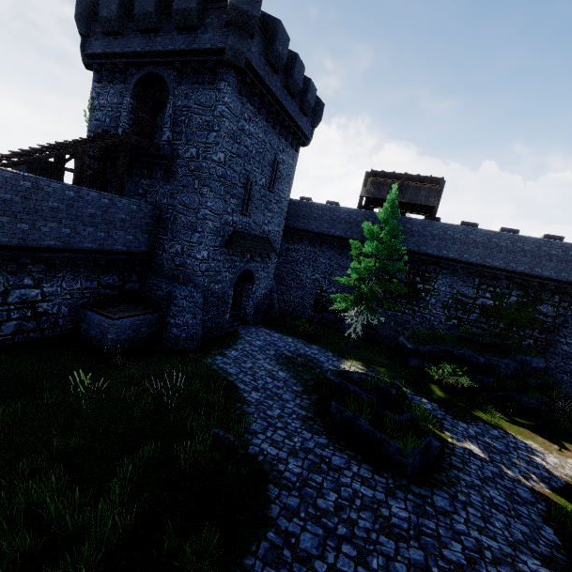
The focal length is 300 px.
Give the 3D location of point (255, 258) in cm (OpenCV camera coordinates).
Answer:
(-210, -189, 2106)

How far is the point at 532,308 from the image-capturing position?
21.9 m

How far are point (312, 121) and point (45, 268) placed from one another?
19.5 m

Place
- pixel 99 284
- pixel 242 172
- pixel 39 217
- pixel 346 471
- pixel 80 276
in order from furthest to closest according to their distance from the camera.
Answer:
1. pixel 242 172
2. pixel 99 284
3. pixel 80 276
4. pixel 39 217
5. pixel 346 471

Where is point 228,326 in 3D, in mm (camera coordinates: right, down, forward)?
(-3782, 2689, 19800)

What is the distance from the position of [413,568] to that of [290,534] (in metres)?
2.52

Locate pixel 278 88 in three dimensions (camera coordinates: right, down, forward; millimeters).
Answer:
(-428, -11281, 17352)

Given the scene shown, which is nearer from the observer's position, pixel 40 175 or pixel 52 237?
pixel 52 237

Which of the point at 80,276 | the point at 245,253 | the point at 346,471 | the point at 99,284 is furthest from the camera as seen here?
the point at 245,253

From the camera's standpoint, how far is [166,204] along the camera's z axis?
53.0 ft

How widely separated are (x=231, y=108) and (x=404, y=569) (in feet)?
57.9

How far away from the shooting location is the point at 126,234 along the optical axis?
1475cm

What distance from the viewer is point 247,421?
9.67 m

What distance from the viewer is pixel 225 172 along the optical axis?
15673 mm

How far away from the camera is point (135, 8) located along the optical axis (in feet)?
49.0

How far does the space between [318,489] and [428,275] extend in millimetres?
20611

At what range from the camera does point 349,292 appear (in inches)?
1055

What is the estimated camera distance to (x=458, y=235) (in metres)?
22.9

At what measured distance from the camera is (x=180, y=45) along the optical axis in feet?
48.1

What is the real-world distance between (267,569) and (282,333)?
15.6 m

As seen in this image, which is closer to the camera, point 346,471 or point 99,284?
point 346,471

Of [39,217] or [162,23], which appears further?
[162,23]

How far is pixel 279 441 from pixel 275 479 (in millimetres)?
1512
